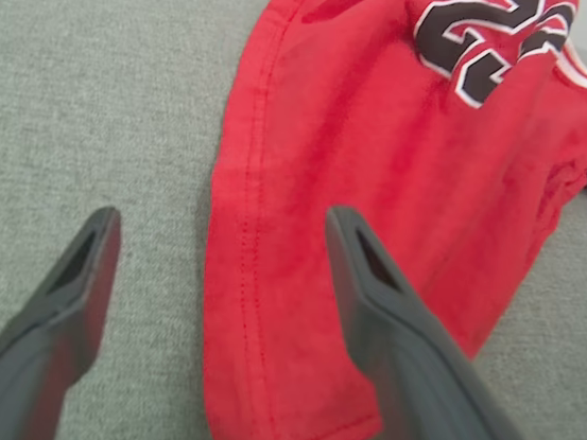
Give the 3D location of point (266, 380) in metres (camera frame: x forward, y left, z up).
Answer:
(0.142, 0.008, -0.042)

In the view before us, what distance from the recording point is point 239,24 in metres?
0.27

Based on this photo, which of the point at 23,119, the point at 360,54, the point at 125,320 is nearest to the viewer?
the point at 125,320

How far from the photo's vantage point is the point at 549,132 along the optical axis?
0.28 metres

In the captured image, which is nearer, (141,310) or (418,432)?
(418,432)

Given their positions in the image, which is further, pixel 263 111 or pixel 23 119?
pixel 263 111

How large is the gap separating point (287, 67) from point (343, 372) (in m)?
0.14

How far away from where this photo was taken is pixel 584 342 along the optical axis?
223 millimetres

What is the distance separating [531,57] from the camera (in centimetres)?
23.9

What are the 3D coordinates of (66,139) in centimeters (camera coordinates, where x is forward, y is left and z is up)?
(17.1, 8.0, 2.8)

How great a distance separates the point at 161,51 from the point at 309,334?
14.4 centimetres

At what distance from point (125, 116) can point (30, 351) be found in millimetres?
136

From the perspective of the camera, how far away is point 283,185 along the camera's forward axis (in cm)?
18.1

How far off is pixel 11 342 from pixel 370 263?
0.191 feet

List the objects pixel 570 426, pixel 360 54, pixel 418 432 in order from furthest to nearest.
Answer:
pixel 360 54, pixel 570 426, pixel 418 432

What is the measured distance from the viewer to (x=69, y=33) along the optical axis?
0.685 ft

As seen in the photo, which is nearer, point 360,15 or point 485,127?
point 485,127

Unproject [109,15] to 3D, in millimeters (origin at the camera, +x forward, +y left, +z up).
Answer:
(230, 87, 98)

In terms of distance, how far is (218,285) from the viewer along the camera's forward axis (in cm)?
15.7

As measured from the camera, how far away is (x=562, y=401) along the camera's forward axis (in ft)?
0.66

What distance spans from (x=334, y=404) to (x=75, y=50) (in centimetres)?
16.8

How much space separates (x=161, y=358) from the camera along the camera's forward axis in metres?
0.14

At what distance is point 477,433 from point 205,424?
0.298 ft
